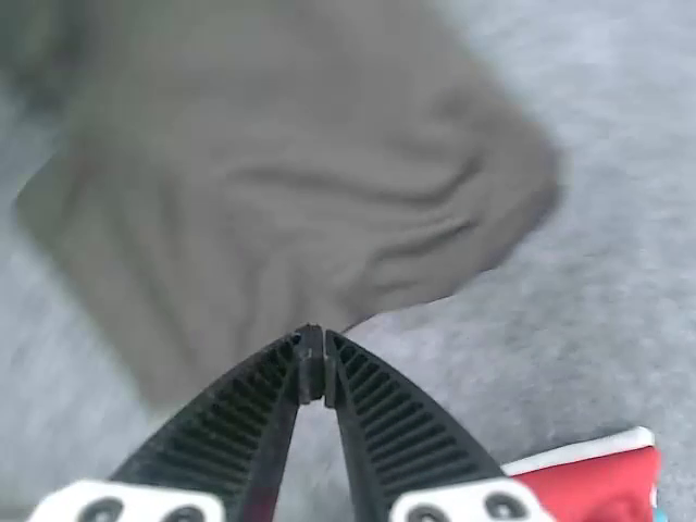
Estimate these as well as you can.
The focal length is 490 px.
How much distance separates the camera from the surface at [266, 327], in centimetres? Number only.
23.8
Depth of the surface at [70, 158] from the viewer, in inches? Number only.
8.0
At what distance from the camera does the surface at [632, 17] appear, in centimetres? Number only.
20.9
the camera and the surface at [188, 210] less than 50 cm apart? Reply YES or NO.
YES.
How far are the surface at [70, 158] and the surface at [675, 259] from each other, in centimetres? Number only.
28.5
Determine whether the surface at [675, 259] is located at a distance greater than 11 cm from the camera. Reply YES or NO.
YES.
